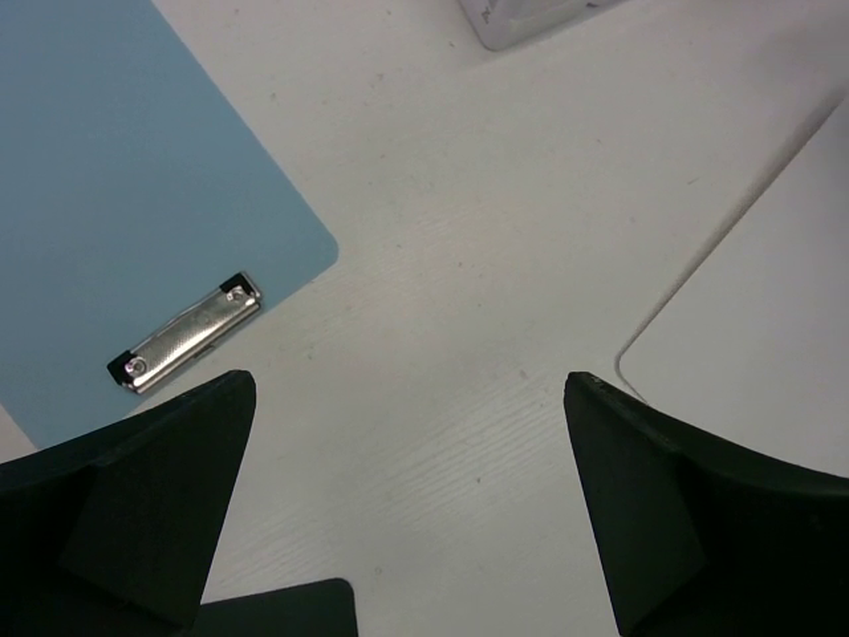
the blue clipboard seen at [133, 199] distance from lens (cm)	32.6
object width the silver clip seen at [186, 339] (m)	0.027
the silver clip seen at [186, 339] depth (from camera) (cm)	32.2
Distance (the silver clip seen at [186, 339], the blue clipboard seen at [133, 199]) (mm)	95
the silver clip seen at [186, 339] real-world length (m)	0.102
